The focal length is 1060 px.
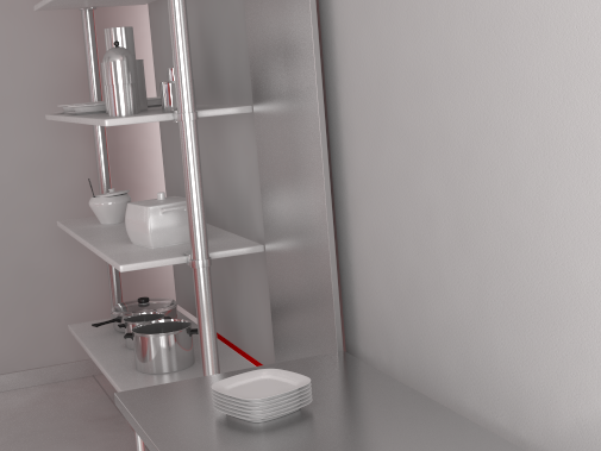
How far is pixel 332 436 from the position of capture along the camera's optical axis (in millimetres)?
2524

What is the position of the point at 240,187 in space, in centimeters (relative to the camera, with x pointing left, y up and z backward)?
(24, 15, -417)

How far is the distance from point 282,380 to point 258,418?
6.8 inches

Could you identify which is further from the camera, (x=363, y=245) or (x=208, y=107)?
(x=208, y=107)

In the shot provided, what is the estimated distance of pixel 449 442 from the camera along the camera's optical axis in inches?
95.6

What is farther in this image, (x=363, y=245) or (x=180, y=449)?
(x=363, y=245)

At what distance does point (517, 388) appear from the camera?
2.43 metres

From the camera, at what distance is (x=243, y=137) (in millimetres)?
4066

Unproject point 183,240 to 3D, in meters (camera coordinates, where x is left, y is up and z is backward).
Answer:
(0.45, -0.06, -4.03)

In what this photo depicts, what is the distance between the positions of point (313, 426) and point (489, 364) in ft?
1.48

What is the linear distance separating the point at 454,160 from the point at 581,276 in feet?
1.74

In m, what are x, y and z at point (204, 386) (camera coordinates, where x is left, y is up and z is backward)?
(0.27, -0.45, -3.01)

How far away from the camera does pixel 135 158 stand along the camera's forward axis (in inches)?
223

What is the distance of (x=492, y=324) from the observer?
250 centimetres

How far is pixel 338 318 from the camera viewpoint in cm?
324

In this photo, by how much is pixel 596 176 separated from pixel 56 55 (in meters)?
3.95

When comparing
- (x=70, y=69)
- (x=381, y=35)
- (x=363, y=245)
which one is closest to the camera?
(x=381, y=35)

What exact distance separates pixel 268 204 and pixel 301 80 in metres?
0.59

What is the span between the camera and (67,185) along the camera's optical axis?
18.2ft

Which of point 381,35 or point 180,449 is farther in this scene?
point 381,35

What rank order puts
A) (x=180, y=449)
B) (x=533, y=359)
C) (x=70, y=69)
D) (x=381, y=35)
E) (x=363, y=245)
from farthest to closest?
(x=70, y=69)
(x=363, y=245)
(x=381, y=35)
(x=180, y=449)
(x=533, y=359)

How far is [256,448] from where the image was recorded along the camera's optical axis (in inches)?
97.8

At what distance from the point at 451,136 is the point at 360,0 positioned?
1.94ft
